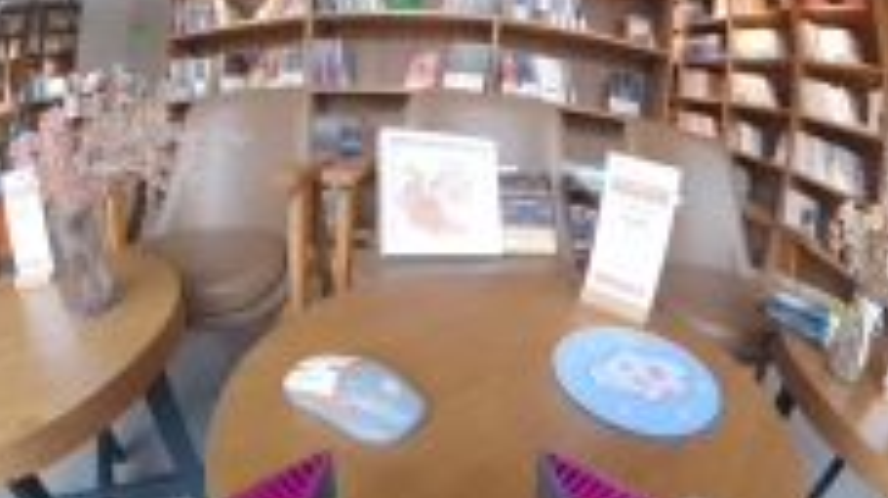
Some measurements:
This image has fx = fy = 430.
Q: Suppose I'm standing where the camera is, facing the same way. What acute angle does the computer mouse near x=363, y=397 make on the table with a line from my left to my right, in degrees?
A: 23°
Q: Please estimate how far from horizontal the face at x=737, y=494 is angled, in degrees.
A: 0°
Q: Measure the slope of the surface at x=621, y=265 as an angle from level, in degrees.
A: 90°
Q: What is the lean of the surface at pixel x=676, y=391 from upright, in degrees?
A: 89°
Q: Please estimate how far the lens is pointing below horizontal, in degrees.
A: 20°
